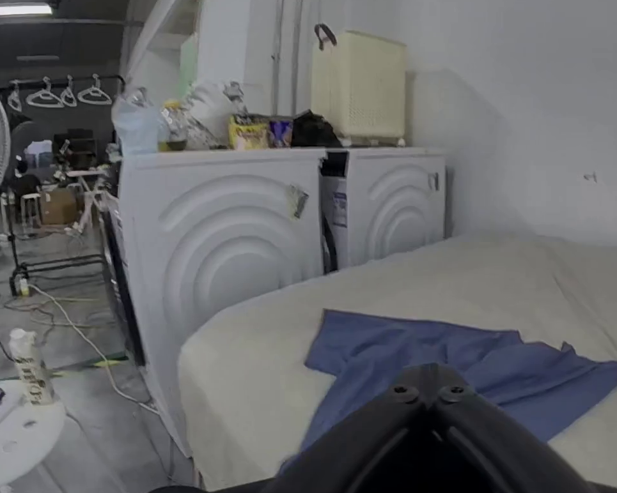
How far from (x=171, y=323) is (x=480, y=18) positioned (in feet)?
5.313

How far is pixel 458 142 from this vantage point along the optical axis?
1.477 meters

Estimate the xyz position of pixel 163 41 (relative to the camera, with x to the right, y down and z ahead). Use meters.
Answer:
(-1.992, -2.420, 3.971)

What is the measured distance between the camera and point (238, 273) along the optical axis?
0.958m

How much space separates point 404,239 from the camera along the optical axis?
1323 millimetres

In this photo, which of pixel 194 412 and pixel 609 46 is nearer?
pixel 194 412

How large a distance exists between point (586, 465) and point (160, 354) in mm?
882

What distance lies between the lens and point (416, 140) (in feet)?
5.496

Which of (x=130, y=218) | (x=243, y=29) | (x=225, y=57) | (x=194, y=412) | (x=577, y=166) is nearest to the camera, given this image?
(x=194, y=412)

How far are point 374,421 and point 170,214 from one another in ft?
2.708

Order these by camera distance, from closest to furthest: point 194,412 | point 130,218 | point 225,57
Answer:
point 194,412
point 130,218
point 225,57

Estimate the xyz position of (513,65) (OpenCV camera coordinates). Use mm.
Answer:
(790, -740, 1175)

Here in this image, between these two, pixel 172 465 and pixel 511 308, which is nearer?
pixel 511 308

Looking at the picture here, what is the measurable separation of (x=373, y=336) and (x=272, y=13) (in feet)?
5.946

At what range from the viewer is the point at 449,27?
1.384 metres

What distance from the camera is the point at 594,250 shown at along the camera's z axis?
93.5 cm

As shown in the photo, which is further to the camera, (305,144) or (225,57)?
(225,57)

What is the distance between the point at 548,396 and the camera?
0.387 metres

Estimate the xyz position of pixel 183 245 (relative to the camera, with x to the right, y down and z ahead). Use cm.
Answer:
(-30.2, 0.3, 86.0)

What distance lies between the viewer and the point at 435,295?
0.771m

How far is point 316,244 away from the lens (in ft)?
3.582

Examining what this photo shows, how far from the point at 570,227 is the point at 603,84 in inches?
22.36

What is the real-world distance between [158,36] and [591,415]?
4.941 m
